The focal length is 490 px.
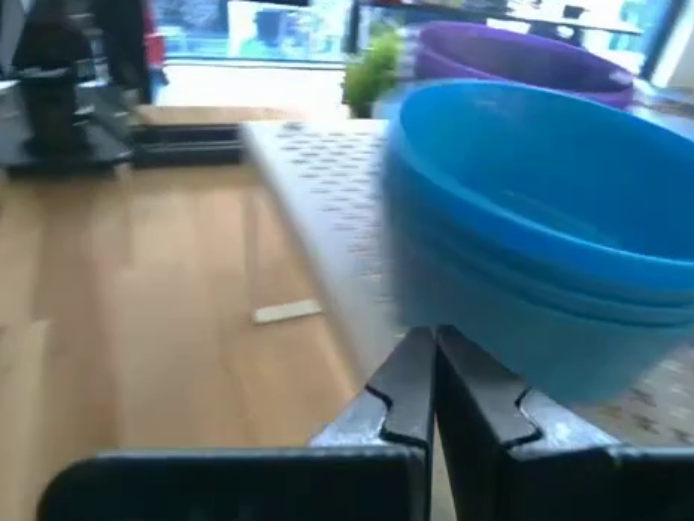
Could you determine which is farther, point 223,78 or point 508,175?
point 223,78

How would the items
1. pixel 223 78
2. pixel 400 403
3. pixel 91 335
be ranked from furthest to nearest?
pixel 223 78
pixel 91 335
pixel 400 403

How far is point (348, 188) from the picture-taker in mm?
235

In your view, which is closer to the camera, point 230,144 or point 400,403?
point 400,403

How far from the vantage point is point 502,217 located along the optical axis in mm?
101

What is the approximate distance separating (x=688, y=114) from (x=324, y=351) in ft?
14.14

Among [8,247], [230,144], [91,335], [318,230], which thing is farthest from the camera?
[230,144]

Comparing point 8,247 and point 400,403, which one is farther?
point 8,247

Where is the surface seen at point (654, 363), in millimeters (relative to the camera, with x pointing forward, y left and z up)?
(119, -81, -27)

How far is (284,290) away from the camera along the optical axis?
1.336 ft

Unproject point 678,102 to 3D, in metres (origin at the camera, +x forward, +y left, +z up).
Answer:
(3.678, -2.689, 1.288)

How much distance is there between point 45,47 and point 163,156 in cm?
13.8

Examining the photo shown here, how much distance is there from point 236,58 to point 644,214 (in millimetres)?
3345

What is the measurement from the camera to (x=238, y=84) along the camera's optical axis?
2.94 m

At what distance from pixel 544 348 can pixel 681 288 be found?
0.111 ft

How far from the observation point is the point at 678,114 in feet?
11.49

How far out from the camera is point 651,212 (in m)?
0.17

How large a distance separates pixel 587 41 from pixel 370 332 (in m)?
3.50

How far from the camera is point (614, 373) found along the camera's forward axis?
120mm

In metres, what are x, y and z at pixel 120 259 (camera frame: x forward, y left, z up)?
(0.420, 0.187, 0.001)

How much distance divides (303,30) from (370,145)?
3177 millimetres

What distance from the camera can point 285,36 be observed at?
3.12 m

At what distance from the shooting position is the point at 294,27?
10.175ft
